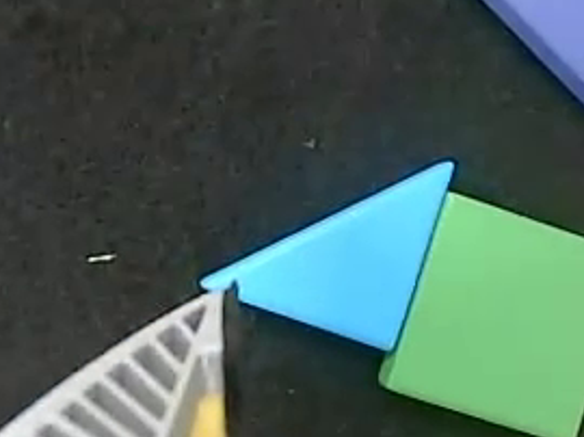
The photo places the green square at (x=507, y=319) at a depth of 17 cm.
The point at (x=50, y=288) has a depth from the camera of 16 cm.
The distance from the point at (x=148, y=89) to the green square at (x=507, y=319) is 7 cm.
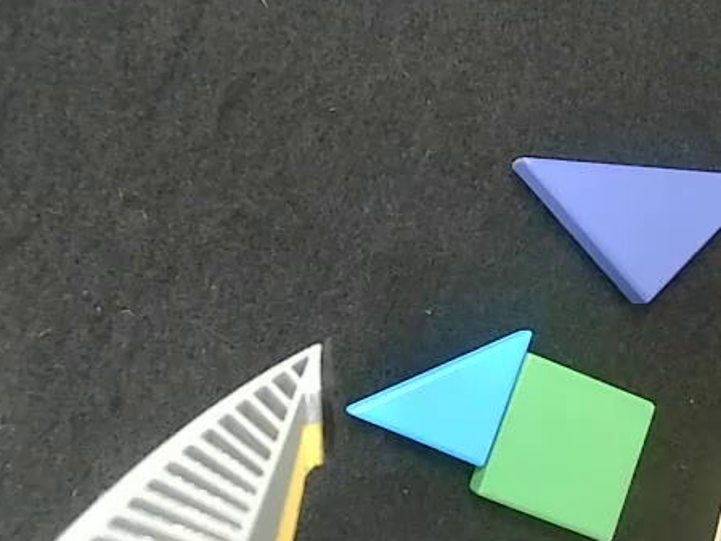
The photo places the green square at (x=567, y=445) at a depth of 17 cm.
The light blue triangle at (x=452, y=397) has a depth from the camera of 17 cm.
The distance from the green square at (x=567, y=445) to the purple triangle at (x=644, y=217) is 6 cm.
